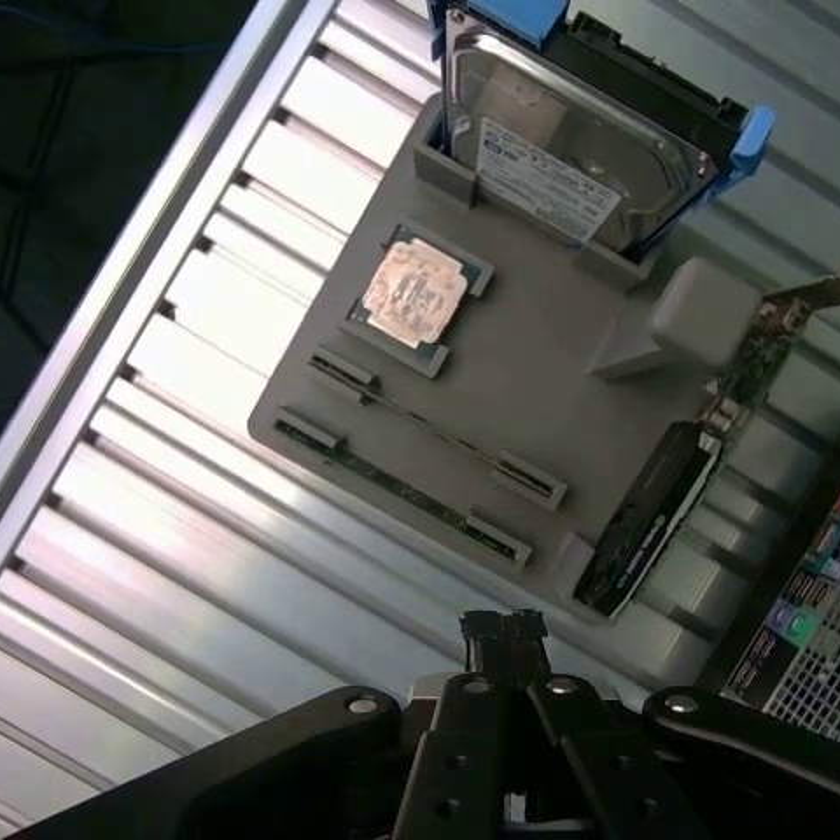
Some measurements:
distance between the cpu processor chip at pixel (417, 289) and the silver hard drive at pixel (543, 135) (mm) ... 114
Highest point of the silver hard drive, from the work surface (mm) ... 154
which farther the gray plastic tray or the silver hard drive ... gray plastic tray
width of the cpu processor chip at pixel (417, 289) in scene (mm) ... 44
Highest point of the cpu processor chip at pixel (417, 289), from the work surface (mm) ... 22
